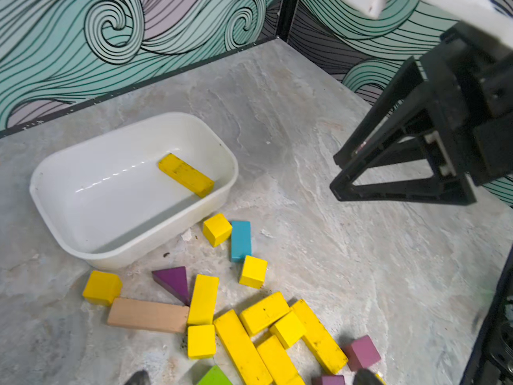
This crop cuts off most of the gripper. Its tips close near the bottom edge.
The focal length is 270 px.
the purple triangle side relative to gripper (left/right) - left
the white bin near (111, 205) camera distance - 38.7 cm
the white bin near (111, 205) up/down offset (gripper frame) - down by 6.0 cm
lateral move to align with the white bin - left by 20.5 cm
